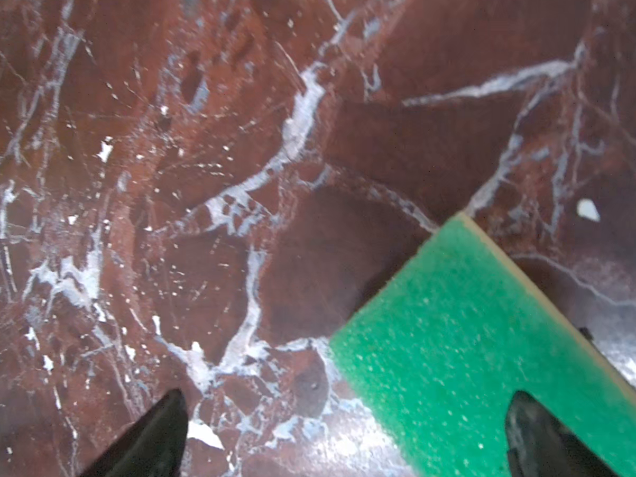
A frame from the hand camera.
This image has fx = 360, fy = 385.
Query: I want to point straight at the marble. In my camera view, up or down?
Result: up
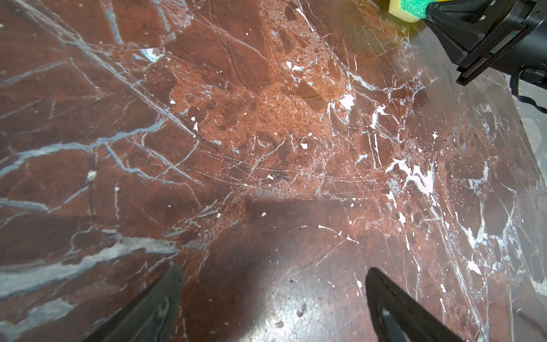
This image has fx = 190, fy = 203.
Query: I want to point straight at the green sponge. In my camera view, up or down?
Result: up
